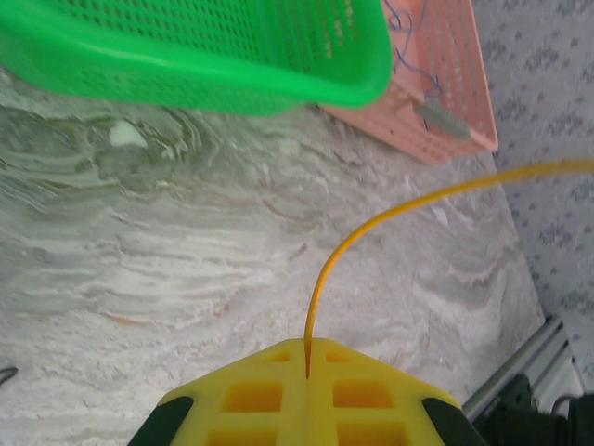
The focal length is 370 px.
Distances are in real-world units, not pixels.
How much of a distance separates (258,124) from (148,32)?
10.0 cm

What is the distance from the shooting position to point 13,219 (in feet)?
0.594

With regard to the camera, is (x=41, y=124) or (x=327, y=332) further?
(x=327, y=332)

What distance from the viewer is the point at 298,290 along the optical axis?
283 mm

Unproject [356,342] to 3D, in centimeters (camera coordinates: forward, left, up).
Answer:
(30.8, -4.7, -10.0)

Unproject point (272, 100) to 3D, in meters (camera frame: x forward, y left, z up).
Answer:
(0.243, 0.019, 0.082)

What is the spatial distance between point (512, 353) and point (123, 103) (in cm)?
53.4

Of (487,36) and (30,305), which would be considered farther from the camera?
(487,36)

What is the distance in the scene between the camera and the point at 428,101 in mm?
319

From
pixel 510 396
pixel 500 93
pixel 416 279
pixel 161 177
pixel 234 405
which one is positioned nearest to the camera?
pixel 234 405

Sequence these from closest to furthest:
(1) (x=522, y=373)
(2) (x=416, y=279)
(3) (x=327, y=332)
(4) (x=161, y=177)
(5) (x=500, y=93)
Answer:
(4) (x=161, y=177)
(3) (x=327, y=332)
(2) (x=416, y=279)
(1) (x=522, y=373)
(5) (x=500, y=93)

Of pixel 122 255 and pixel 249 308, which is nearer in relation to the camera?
pixel 122 255

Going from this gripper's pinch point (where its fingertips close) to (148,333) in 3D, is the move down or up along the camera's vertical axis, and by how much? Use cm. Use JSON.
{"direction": "down", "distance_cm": 2.8}

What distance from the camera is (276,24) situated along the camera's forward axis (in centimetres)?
31.8

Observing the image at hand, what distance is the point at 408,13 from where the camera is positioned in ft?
1.727

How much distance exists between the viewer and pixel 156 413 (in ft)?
0.193

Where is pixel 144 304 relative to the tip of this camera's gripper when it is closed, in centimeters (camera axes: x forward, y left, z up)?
(11.7, 9.2, -1.2)

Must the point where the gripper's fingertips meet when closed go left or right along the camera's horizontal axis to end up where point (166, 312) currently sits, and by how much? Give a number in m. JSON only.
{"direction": "left", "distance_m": 0.082}

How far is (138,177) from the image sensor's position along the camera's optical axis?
226 millimetres

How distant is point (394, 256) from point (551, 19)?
1.723 feet

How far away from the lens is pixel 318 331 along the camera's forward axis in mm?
286

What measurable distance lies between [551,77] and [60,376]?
2.448 ft

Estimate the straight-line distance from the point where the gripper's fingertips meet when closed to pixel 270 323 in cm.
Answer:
17.3

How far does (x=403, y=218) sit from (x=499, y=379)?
242 millimetres

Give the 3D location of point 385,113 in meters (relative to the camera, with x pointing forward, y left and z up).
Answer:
(0.348, -0.080, 0.105)

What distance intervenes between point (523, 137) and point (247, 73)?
2.051 feet

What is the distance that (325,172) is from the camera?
33.6 cm
